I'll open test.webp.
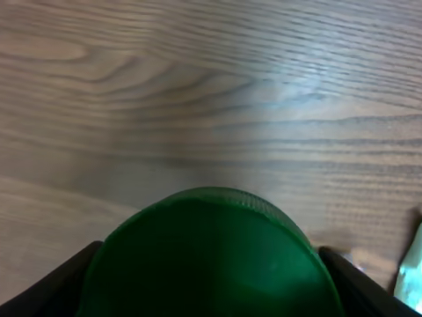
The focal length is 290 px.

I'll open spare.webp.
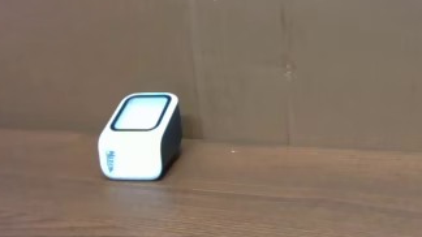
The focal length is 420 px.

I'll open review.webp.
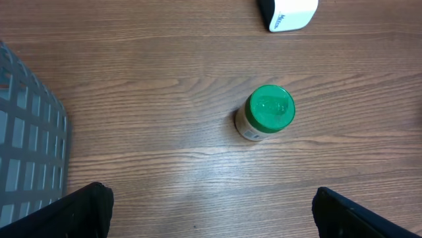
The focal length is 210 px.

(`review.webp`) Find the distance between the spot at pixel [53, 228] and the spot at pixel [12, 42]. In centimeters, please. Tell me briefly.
~43.9 cm
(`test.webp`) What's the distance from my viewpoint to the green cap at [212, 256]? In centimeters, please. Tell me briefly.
About 6.7 cm from the camera.
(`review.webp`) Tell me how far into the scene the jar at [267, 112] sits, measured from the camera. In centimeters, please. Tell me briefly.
It's about 28.7 cm away.
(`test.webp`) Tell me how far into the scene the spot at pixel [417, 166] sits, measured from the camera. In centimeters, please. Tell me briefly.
Depth: 22.1 cm.
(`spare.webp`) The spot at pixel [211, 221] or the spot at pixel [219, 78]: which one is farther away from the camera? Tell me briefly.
The spot at pixel [219, 78] is the more distant one.
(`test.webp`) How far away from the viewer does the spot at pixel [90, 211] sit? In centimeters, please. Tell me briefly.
Estimated at 25.1 cm.
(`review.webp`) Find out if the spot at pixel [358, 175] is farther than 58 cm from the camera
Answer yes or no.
no
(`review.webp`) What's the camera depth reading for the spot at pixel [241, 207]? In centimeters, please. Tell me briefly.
That's 33.0 cm.
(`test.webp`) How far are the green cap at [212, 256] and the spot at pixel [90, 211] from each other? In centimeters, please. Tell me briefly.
Just about 21.4 cm.
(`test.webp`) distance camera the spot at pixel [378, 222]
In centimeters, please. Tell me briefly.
About 23.4 cm.
